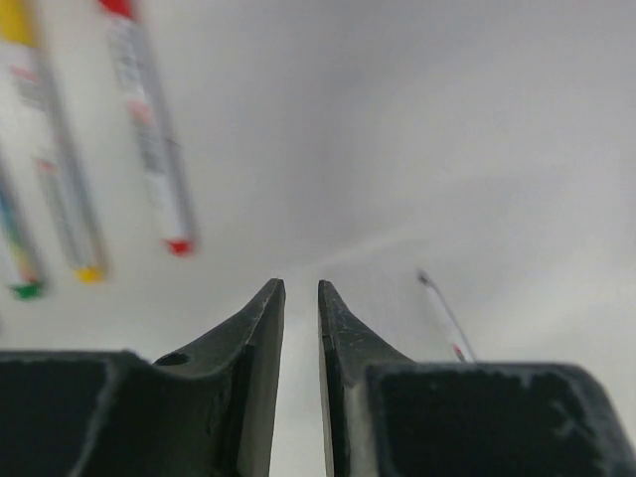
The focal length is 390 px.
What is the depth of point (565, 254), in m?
0.224
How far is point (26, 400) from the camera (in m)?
0.032
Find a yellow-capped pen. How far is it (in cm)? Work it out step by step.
Position in the image: (52, 153)
Edge pixels: (30, 146), (68, 135)
Size in the image = sqrt((68 - 30)^2 + (146 - 135)^2) = 40 px
True size ≈ 1.6 cm
Depth = focal length * true size / size in the image = 390 * 1.6 / 40 = 15.6 cm
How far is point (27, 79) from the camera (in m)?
0.161
